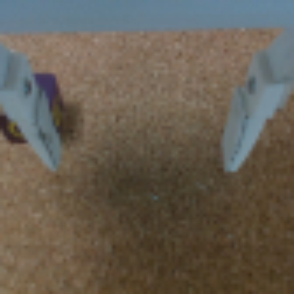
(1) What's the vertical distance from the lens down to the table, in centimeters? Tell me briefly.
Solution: It's 23.0 cm up.
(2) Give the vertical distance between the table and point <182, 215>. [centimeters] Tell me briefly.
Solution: It's 0.0 cm up.
